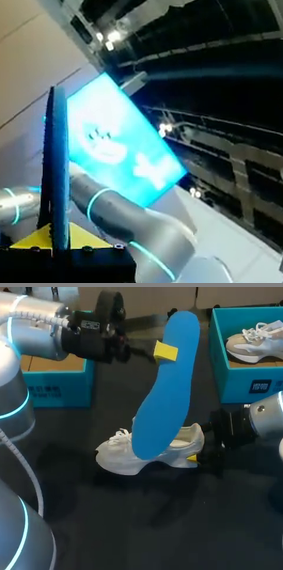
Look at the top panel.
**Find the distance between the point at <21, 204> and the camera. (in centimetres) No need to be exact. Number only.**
49

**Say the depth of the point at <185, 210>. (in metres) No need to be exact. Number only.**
2.58

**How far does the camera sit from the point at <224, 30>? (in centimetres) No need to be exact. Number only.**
335

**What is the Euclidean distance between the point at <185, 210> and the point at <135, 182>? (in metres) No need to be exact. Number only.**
1.19

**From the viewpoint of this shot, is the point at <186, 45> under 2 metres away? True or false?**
false

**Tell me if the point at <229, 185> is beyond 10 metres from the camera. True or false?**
false

